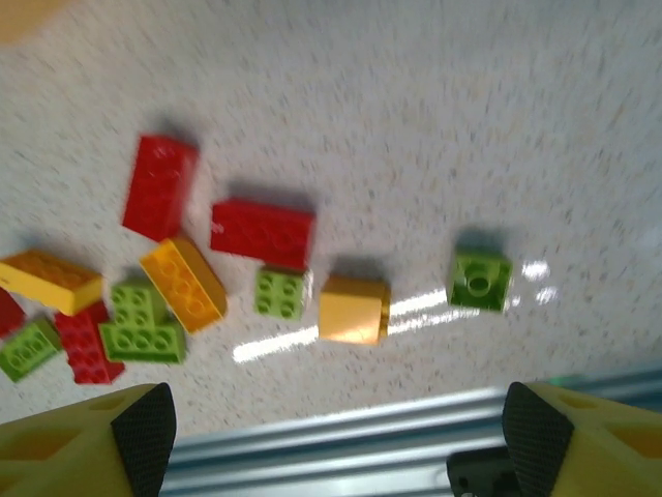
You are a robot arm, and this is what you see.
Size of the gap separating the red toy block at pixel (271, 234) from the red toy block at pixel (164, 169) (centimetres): 2
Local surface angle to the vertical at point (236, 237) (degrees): 89
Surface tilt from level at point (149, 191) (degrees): 2
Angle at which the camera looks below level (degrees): 70
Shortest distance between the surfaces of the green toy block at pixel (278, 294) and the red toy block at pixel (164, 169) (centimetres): 6
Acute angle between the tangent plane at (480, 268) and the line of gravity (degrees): 85
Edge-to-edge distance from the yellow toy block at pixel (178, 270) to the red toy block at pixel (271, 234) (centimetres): 2
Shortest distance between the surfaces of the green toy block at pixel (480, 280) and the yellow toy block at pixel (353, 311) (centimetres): 3
